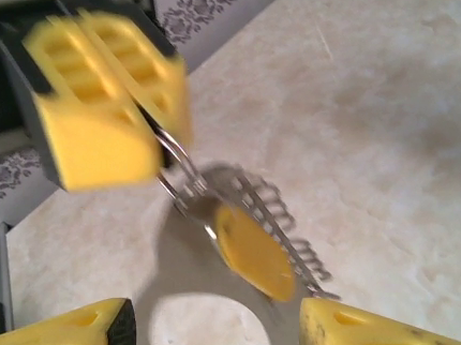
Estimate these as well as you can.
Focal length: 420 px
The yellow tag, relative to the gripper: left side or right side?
Right

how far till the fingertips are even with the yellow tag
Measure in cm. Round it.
4 centimeters

